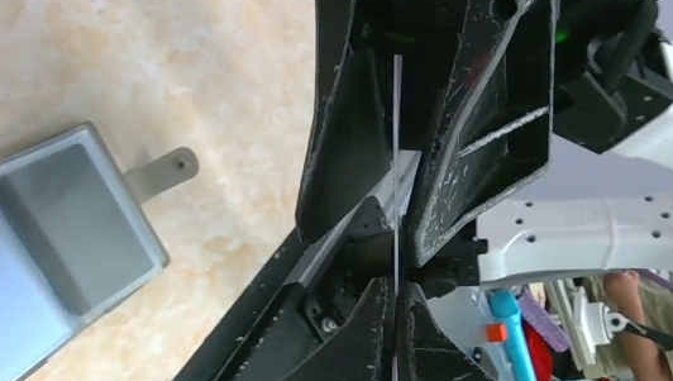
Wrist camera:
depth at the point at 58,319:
30.7 cm
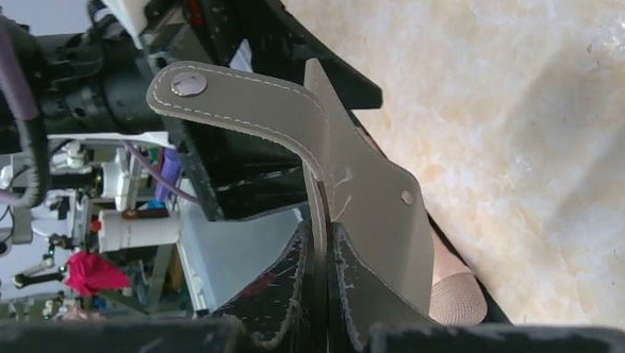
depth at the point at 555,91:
29.2 cm
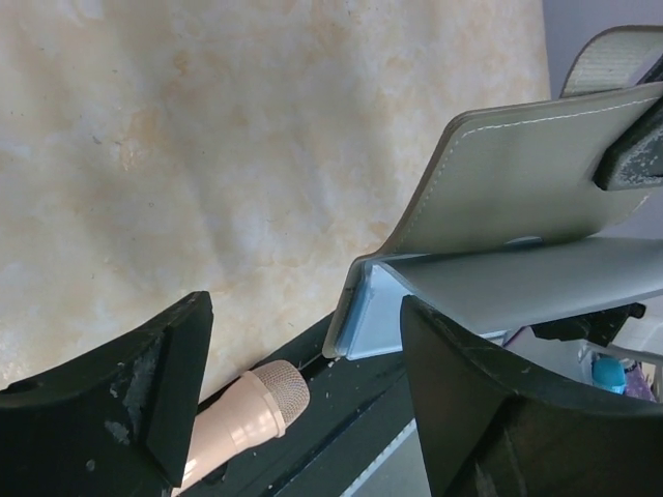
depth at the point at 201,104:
27.8 cm
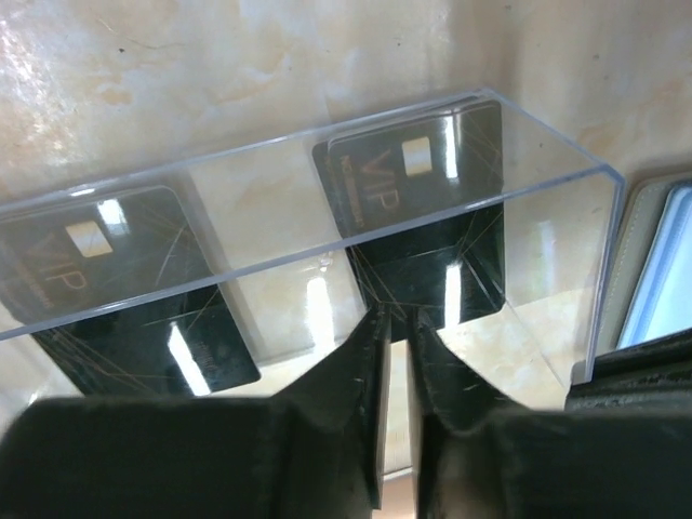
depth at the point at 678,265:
18.5 cm
